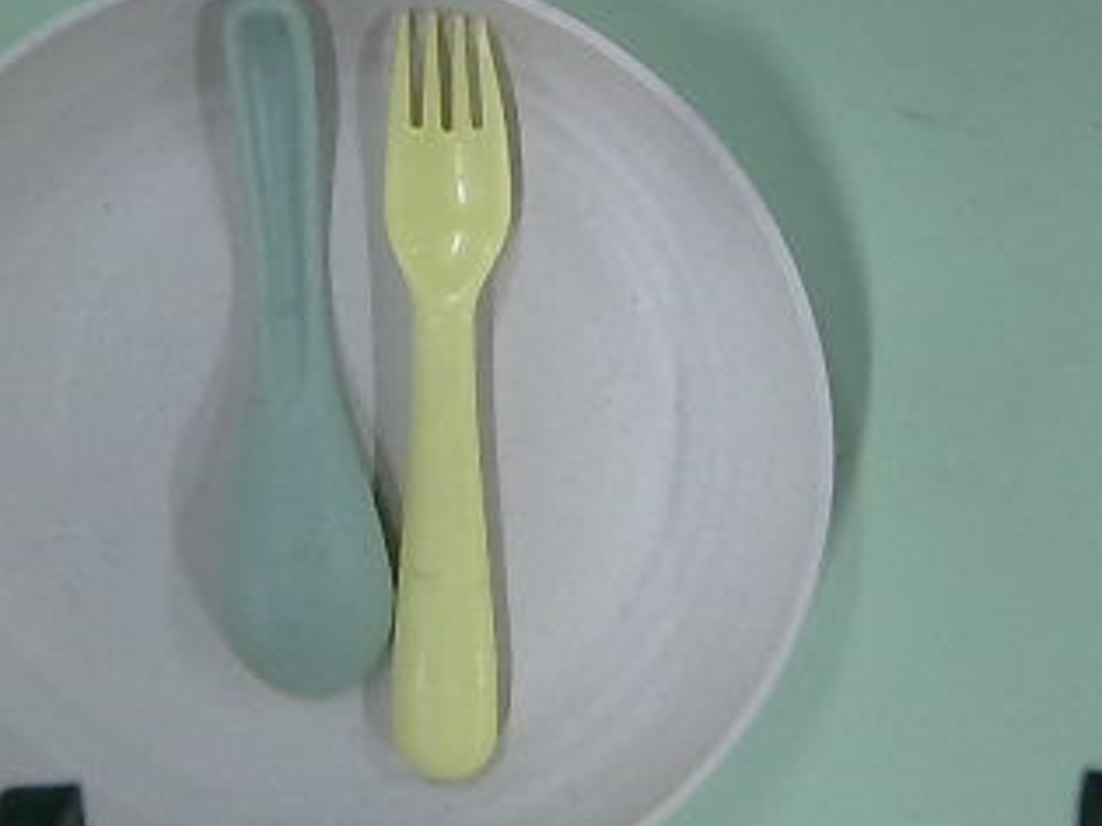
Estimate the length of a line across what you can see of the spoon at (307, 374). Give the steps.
Actual span ≈ 14.6 cm
Endpoints: (307, 8), (307, 694)
Span in the image = 694 − 8 = 686 px
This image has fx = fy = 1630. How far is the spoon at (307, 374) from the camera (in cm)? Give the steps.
Distance from the camera = focal length × actual span ÷ span in the image = 1630 × 14.6 ÷ 686 = 34.7 cm
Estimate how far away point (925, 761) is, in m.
0.357
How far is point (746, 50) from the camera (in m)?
0.333
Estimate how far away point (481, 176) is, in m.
0.323
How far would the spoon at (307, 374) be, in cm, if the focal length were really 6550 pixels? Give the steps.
Distance from the camera = focal length × actual span ÷ span in the image = 6550 × 14.6 ÷ 686 = 139.4 cm
